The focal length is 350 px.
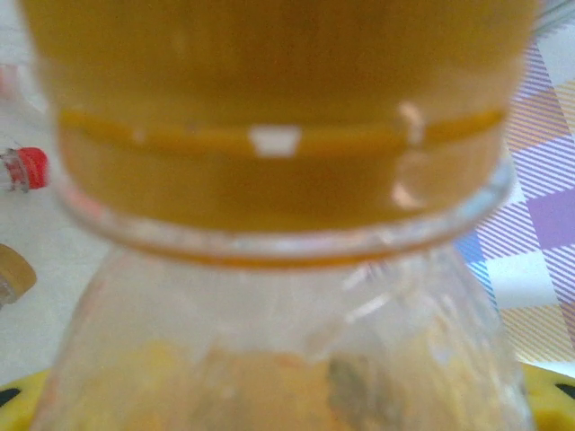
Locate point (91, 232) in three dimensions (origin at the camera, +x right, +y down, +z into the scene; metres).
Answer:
(-0.169, 0.014, 0.309)

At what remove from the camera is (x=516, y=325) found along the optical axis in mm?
596

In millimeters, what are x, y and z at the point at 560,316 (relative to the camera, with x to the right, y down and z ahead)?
(444, 160, 559)

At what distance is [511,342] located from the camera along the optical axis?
59.8cm

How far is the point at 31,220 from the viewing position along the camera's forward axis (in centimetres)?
27.6

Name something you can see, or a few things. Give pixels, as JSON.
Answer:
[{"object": "orange cap", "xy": [278, 81]}]

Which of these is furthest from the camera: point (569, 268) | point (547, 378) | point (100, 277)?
point (569, 268)

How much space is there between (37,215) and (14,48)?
0.15 m

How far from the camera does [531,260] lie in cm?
59.1

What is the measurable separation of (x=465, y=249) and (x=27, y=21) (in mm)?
712

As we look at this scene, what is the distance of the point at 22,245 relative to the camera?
10.51 inches

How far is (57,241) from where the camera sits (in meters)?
0.28

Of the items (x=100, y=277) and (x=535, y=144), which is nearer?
(x=100, y=277)

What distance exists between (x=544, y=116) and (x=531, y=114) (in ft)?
0.07

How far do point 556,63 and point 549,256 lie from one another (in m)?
0.33

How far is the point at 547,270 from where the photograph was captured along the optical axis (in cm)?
57.5

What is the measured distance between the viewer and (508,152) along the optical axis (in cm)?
62.9

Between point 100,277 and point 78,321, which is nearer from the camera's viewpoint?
point 78,321
